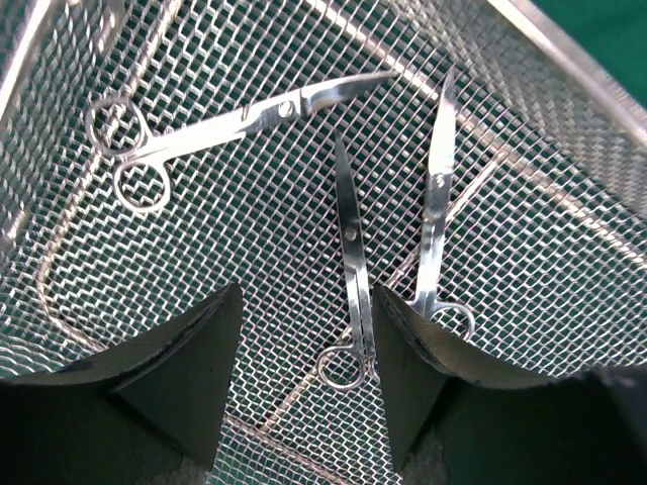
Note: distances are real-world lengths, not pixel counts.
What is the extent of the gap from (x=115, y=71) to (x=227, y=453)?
216 mm

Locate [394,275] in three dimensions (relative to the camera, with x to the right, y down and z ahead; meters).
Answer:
(0.037, 0.014, 0.201)

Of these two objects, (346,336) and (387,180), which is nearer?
(387,180)

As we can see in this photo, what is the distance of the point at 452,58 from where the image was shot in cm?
16.3

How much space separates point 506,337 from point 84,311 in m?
0.228

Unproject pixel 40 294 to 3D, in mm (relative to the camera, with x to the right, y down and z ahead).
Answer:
(-149, 25, 209)

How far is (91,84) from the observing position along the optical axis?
16.9 centimetres

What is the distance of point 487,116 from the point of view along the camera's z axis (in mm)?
173

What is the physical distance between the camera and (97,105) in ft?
0.570

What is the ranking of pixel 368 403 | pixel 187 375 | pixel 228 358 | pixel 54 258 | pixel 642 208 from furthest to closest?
pixel 368 403
pixel 54 258
pixel 642 208
pixel 228 358
pixel 187 375

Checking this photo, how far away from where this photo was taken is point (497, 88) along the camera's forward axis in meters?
0.161

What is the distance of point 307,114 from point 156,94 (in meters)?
0.067

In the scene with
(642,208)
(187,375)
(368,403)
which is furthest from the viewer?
(368,403)

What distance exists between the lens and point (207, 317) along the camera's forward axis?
106mm

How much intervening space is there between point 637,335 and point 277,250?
0.639 ft

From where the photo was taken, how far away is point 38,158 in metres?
0.169

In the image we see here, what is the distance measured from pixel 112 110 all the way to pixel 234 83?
2.21 inches

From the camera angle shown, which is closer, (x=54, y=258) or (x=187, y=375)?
(x=187, y=375)

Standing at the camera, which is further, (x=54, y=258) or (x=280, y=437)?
(x=280, y=437)

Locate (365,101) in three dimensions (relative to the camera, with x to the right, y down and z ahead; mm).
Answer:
(19, -63, 173)

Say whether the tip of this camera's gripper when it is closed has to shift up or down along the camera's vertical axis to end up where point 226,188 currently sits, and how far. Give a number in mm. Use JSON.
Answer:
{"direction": "up", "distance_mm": 45}

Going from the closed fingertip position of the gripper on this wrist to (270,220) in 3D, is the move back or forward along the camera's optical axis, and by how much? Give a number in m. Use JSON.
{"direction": "forward", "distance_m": 0.042}

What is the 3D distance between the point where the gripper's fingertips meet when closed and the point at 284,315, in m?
0.066

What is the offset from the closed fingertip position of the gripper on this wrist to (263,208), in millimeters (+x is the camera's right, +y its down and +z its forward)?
(-23, -35, 41)

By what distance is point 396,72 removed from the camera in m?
0.168

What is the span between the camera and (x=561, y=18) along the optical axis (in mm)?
161

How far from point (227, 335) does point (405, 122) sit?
11.7cm
